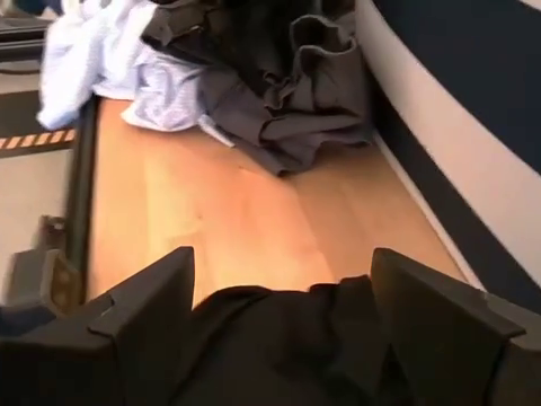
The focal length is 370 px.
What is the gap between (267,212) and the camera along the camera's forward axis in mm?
343

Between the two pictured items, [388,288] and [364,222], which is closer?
[388,288]

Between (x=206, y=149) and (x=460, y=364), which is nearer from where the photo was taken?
(x=460, y=364)

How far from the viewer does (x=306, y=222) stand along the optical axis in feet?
1.106

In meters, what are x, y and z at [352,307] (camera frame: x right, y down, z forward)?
(0.059, 0.076, 0.267)

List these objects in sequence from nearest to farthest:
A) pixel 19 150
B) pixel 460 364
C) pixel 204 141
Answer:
pixel 460 364, pixel 204 141, pixel 19 150

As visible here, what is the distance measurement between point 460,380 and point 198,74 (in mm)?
371

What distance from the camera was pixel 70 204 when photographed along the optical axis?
341 mm

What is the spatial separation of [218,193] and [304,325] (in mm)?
158

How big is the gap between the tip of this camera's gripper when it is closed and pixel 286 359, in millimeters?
160

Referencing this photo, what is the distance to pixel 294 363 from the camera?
0.244 metres

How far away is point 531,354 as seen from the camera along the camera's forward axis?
5.6 centimetres

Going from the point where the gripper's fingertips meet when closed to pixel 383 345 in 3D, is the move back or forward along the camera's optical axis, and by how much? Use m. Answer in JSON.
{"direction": "forward", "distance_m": 0.140}

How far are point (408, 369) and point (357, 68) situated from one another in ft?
0.942

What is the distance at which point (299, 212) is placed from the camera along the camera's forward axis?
34.5 cm

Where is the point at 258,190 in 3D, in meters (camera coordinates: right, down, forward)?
(-0.012, -0.013, 0.364)

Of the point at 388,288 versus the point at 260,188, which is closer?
the point at 388,288

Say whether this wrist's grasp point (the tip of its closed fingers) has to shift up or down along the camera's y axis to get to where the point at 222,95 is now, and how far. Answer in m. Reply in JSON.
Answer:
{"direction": "up", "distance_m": 0.131}

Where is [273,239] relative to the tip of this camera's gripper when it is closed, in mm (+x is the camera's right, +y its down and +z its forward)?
(-4, 13, 213)

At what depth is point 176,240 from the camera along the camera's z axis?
318 mm

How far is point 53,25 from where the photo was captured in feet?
1.477

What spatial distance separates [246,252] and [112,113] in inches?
10.63

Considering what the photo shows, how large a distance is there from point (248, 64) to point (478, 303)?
327mm

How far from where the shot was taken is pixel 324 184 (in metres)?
0.372

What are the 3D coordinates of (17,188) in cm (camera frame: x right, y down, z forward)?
(-101.3, -5.6, 140.8)

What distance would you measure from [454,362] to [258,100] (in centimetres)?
33.0

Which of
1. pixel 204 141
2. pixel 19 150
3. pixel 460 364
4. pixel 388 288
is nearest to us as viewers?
pixel 460 364
